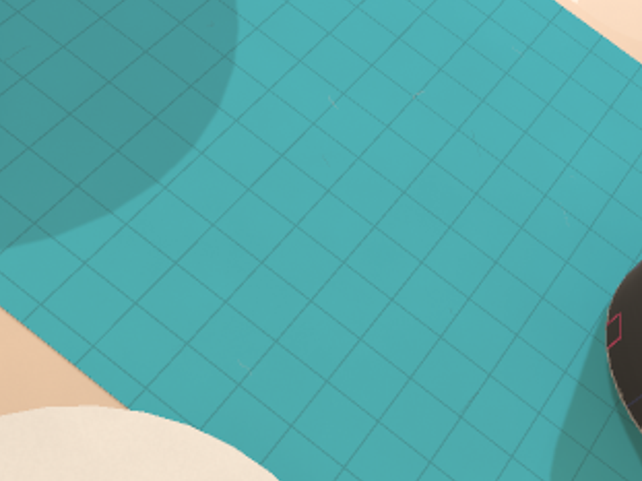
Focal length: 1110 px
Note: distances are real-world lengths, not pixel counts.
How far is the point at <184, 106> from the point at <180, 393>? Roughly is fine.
Roughly 92 mm.
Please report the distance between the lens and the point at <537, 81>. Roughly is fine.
Roughly 381 mm.
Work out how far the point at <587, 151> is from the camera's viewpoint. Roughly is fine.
Roughly 370 mm.
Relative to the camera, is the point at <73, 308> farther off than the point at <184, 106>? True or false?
False.
